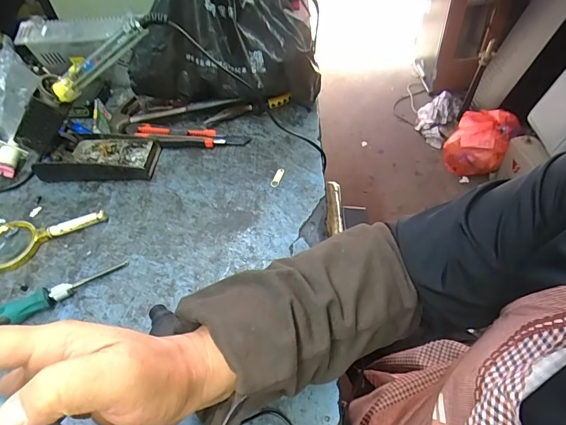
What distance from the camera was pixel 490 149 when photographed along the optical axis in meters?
1.487

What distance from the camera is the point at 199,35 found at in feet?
1.783

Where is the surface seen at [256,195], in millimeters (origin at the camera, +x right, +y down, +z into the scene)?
(-35, -23, 508)

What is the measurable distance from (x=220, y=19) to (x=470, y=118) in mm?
1358

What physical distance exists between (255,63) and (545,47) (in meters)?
1.504

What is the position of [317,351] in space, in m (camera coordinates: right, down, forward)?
(0.027, 0.107, 0.295)

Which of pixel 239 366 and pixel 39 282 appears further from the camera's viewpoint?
pixel 39 282

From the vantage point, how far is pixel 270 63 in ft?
1.806

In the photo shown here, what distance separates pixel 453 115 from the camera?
6.247 ft

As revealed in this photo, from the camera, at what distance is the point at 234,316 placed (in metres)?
0.275

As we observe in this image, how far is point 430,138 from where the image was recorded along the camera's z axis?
1.792 metres

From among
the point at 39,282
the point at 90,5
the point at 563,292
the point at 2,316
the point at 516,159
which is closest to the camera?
the point at 563,292

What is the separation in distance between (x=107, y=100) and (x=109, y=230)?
0.305m

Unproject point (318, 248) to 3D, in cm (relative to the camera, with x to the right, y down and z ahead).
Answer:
(3.3, 3.3, 35.2)

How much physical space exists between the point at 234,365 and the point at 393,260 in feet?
0.572

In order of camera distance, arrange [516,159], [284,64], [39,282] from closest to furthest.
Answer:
[39,282], [284,64], [516,159]

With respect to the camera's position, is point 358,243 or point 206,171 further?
point 206,171

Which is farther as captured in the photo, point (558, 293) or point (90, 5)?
point (90, 5)

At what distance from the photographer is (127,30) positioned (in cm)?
42.3

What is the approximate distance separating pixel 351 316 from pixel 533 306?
12.8cm

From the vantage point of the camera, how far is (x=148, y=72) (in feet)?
1.900

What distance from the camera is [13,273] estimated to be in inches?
18.05

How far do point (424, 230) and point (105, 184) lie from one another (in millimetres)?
433
